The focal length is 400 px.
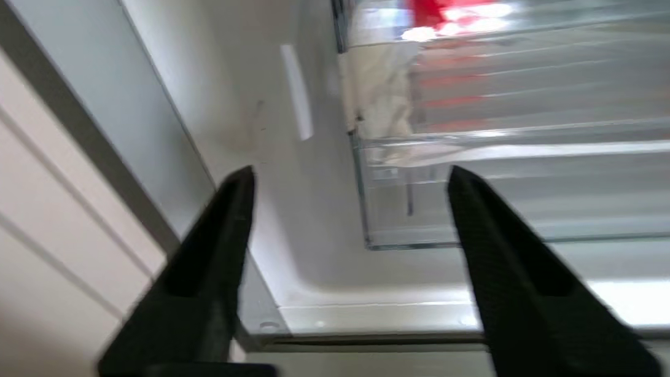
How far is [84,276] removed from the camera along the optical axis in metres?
0.23

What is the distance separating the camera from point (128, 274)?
0.23 metres

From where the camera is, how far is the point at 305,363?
0.772 feet

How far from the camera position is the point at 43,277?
9.30 inches

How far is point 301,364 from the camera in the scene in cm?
23.6

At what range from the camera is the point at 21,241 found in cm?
20.7

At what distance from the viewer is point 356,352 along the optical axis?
23.1cm

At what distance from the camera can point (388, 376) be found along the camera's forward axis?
223 mm

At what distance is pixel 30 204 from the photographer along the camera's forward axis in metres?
0.18
